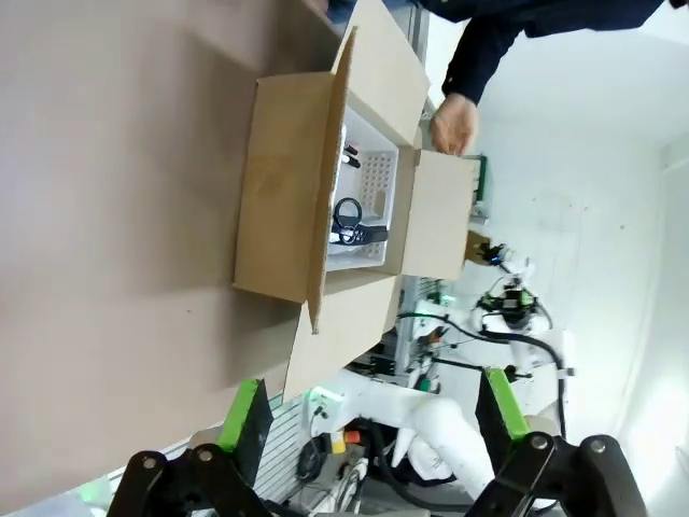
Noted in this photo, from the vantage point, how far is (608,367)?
282.7 centimetres

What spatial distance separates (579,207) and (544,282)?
2.349ft

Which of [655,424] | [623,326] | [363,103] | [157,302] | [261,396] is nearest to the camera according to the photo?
[261,396]

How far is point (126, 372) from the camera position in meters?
0.32

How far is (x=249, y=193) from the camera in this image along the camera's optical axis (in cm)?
43.4

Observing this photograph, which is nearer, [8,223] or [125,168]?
[8,223]

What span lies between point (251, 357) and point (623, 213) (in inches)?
133.21

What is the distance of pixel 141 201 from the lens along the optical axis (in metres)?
0.31

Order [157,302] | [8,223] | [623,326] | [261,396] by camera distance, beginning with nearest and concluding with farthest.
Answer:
[261,396], [8,223], [157,302], [623,326]

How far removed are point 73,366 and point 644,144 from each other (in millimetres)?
3792

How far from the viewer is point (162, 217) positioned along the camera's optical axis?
0.34 meters

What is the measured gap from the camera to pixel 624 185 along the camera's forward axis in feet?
8.81

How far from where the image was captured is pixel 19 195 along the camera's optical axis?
0.21 metres

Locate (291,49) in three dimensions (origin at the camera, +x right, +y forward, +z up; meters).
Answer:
(-0.071, 0.464, 0.287)

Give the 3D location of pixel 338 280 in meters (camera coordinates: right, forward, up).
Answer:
(-0.009, 0.577, -0.024)

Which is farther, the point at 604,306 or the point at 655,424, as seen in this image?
the point at 604,306

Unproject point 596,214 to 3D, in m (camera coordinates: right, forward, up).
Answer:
(2.132, 2.815, 0.419)

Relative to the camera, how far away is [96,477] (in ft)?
0.93

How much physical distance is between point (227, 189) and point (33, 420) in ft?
1.01

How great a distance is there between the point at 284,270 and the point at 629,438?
11.831ft

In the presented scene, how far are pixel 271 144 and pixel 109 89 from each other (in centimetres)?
19.4

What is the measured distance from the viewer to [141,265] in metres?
0.33

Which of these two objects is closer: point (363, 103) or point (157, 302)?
point (157, 302)
